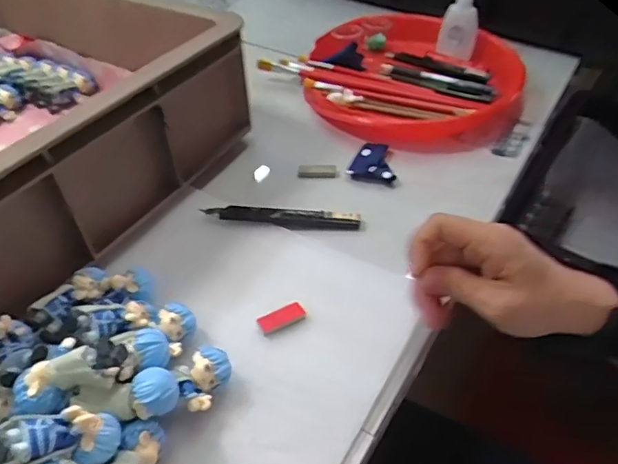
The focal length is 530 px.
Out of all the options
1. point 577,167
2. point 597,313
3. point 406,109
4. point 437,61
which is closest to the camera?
point 597,313

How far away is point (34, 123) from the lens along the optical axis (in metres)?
0.57

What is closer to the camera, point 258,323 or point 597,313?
point 597,313

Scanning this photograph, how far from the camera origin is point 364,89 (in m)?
0.59

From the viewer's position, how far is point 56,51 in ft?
1.99

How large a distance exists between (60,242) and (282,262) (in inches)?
6.50

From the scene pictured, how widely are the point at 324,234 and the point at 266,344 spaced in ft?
0.39

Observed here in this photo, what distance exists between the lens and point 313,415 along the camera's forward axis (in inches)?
13.40

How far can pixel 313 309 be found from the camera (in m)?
0.39

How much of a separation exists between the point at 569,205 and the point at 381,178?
16.44 inches

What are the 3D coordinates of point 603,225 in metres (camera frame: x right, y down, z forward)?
(0.415, -0.009, 0.751)

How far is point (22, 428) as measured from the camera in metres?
0.26

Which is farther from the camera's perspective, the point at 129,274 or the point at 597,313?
the point at 129,274

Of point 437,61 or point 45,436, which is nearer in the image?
point 45,436

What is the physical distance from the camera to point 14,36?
0.63 m

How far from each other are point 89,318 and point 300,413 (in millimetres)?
149

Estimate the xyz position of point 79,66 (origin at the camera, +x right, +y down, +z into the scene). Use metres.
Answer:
(-0.265, -0.191, 0.603)

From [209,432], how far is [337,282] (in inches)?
5.76

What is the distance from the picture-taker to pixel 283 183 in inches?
19.90

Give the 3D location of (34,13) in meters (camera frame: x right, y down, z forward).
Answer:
(-0.304, -0.242, 0.577)

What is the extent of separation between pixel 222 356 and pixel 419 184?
0.852 ft

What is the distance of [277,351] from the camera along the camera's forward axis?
367 millimetres

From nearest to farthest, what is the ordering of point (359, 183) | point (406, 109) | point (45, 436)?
point (45, 436) < point (359, 183) < point (406, 109)
